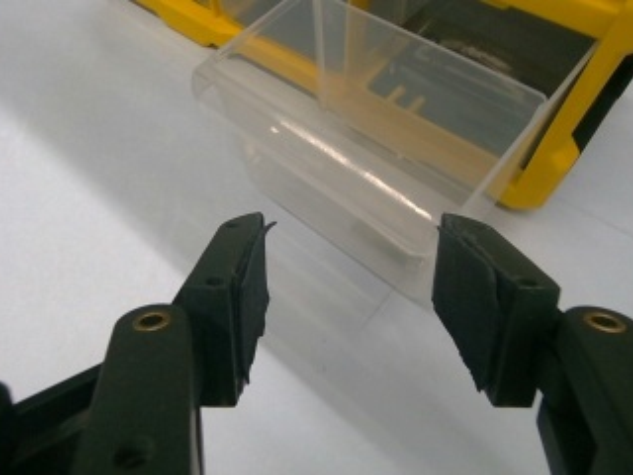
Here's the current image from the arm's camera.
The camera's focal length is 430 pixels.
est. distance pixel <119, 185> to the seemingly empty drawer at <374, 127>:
16.3 centimetres
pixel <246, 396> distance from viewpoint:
20.4 centimetres
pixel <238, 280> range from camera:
7.9 centimetres
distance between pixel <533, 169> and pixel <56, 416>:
21.6 centimetres
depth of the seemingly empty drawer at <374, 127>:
26.2 centimetres
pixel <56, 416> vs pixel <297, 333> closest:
pixel <56, 416>
